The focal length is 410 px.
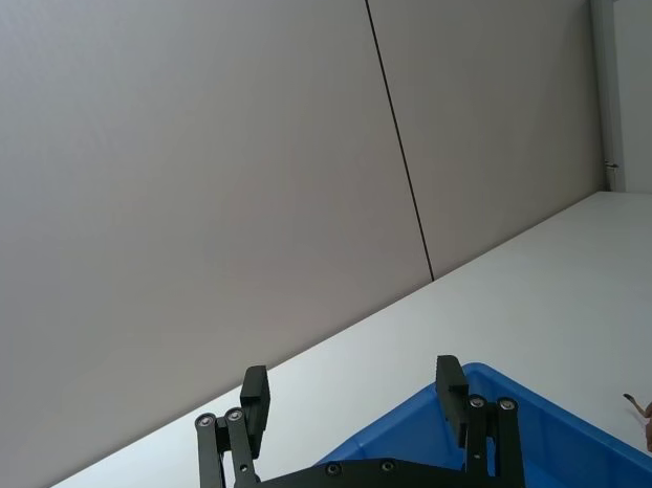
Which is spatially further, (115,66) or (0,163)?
(115,66)

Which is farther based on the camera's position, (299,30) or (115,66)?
(299,30)

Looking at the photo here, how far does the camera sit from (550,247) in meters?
0.650

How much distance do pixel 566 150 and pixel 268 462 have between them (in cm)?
71.1

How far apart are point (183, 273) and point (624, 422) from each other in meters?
0.446

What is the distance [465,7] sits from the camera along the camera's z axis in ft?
1.949

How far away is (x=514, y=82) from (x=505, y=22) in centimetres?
9.1

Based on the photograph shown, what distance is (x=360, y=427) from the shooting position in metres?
0.412

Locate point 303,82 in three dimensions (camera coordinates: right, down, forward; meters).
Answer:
(-0.028, -0.203, 0.513)

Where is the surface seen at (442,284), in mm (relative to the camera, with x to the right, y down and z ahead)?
(178, 61, 630)

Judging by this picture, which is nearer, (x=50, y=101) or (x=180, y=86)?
(x=50, y=101)

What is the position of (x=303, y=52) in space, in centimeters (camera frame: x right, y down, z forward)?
(-2.8, -23.8, 50.8)

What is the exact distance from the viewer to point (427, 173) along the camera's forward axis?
61.8 cm

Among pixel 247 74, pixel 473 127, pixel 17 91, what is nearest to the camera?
pixel 17 91

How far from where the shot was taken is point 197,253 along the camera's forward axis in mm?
483

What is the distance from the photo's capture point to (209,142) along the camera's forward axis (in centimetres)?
47.4

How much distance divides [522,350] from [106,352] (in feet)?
1.486

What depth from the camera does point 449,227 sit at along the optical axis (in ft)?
2.149

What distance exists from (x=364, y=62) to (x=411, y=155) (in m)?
0.146

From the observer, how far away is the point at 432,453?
0.323m

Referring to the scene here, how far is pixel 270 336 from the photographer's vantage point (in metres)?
0.542

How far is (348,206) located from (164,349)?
29.1 centimetres

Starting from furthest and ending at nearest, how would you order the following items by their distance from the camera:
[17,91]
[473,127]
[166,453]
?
[473,127], [166,453], [17,91]
